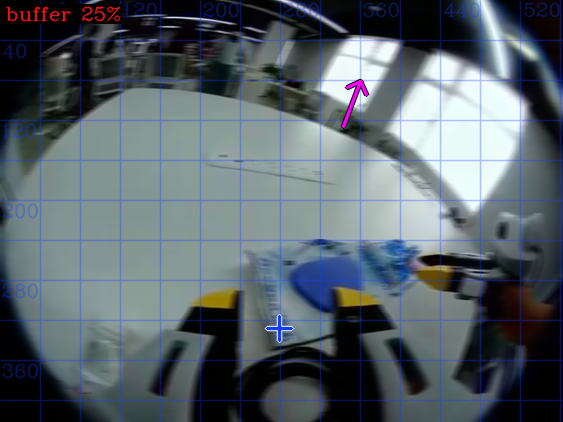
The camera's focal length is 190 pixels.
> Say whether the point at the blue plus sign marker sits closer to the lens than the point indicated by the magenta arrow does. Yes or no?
yes
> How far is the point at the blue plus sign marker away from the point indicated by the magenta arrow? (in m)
about 3.903 meters
